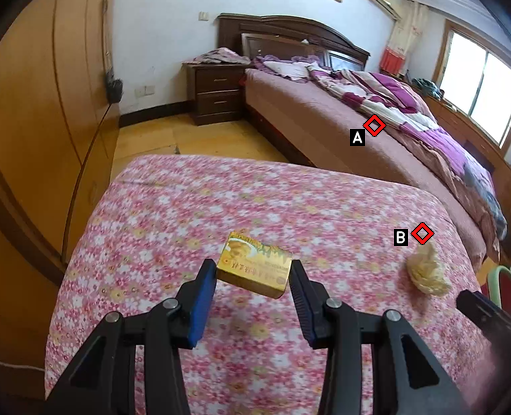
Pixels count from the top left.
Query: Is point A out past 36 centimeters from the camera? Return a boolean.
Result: True
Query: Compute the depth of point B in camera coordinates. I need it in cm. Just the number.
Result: 22.3
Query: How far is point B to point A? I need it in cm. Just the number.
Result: 87.0
